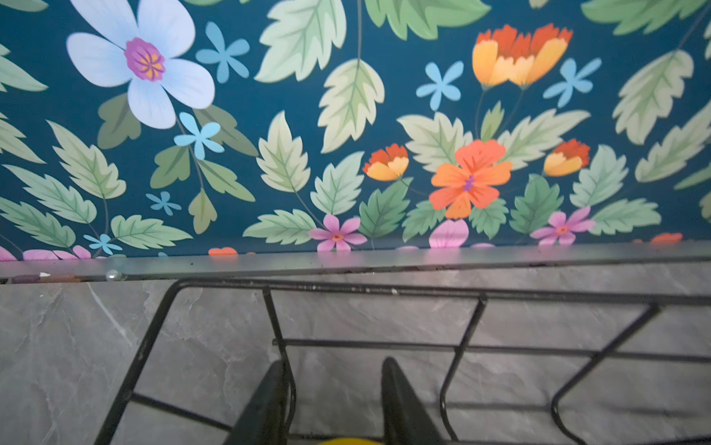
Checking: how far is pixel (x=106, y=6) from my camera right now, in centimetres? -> Roughly 15.1 cm from the viewpoint.
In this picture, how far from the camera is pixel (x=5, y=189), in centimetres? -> Around 22.7 cm.
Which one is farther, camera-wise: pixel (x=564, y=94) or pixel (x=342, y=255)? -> pixel (x=342, y=255)
